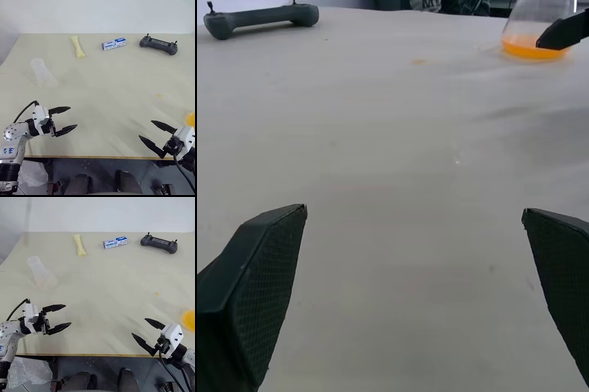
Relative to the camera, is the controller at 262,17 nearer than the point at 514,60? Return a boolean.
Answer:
false
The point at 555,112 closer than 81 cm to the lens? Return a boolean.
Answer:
true
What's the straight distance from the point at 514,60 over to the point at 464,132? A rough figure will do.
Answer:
Looks like 26 cm.
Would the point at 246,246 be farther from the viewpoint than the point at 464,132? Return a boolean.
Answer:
false
